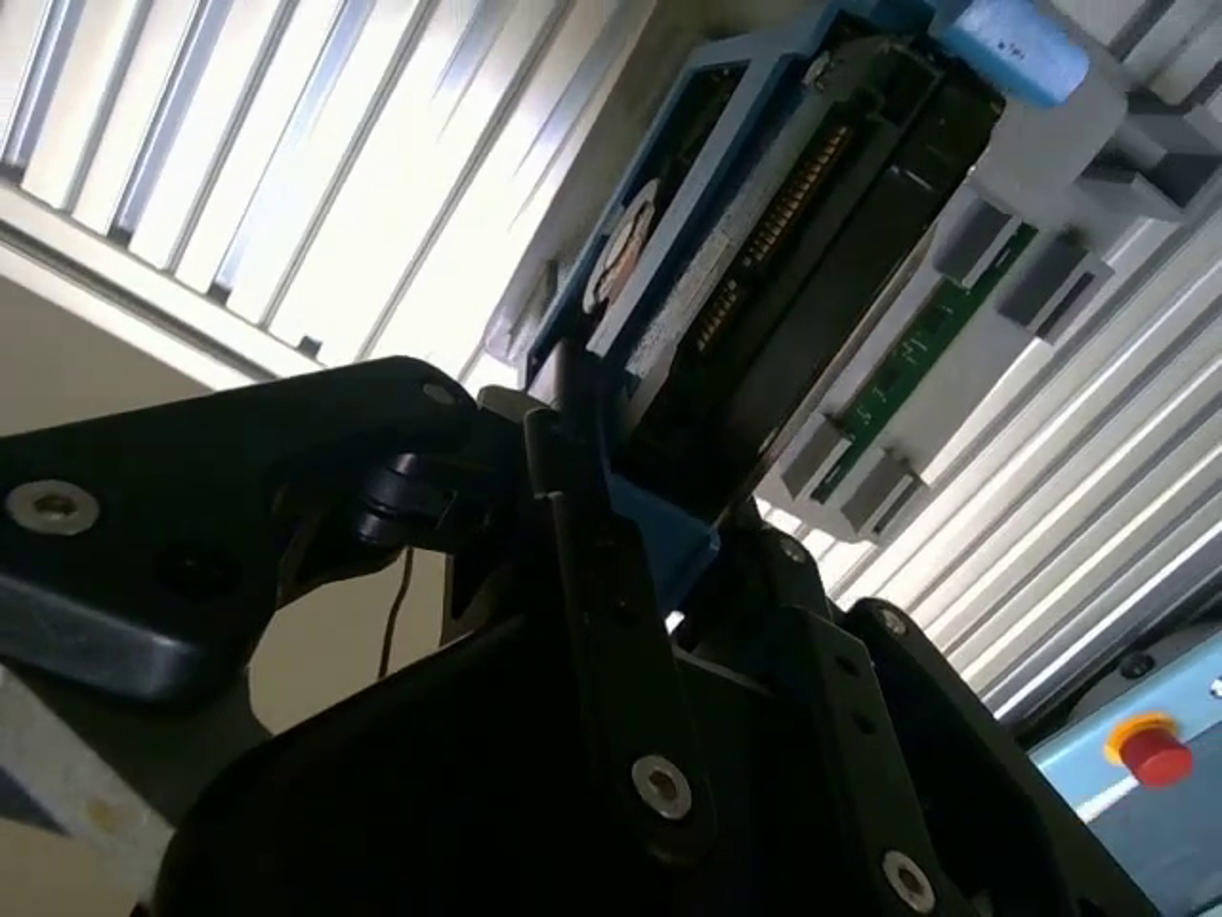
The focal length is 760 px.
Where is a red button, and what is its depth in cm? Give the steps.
Position in the image: (1156, 755)
Endpoints: (1136, 778), (1175, 738)
Apparent size = √((1175 - 1136)² + (778 - 738)²) = 56 px
Actual size ≈ 2.7 cm
Depth = focal length · actual size / apparent size = 760 · 2.7 / 56 = 36.6 cm
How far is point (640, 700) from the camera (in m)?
0.073
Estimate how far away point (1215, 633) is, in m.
0.372
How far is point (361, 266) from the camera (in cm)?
31.4
